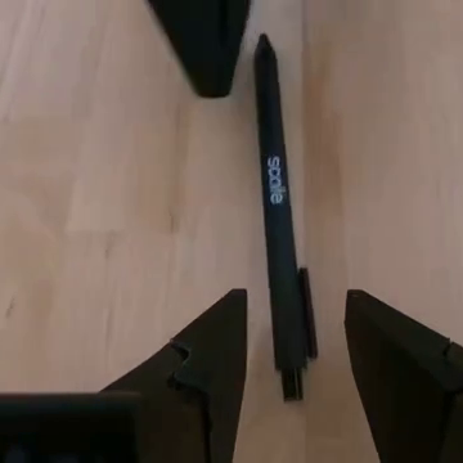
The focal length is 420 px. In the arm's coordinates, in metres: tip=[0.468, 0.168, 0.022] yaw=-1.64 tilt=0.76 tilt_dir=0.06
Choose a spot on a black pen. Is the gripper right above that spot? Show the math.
Black pen: at (278, 193)
Spot straight below the gripper: (302, 323)
Gap right in the image ≈ -0.007 m
Gap up in the image ≈ 0.047 m
Image right, in the arm's axes = (cos(yaw), sin(yaw)) = (cos(-1.64), sin(-1.64)) = (-0.069, -0.998)
Image up, in the arm's axes = (-sin(yaw), cos(yaw)) = (0.998, -0.069)
Move = gap right × image right + gap up × image up = -0.007 × (-0.069, -0.998) + 0.047 × (0.998, -0.069) = (0.047, 0.004) m
Target = tip + move = (0.468, 0.168) + (0.047, 0.004) = (0.515, 0.172) m
Length of the move = √(0.047² + 0.004²) = 0.047 m
Lined up (within 0.02 m)? 0.047 ≥ 0.02, so no
